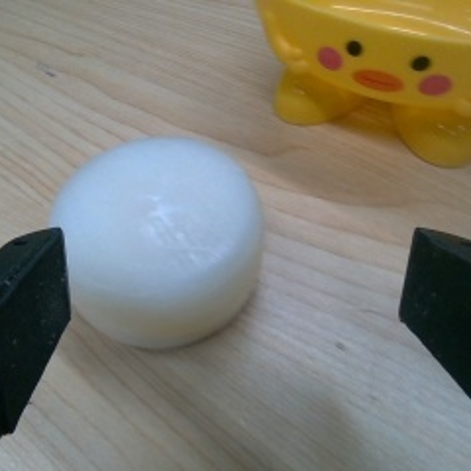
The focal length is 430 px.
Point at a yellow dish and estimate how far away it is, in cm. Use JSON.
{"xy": [446, 57], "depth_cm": 13.0}
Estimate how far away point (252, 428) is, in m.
0.122
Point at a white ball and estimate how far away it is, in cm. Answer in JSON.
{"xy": [157, 218], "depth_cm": 12.0}
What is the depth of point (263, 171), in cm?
17.6
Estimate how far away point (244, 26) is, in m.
0.237
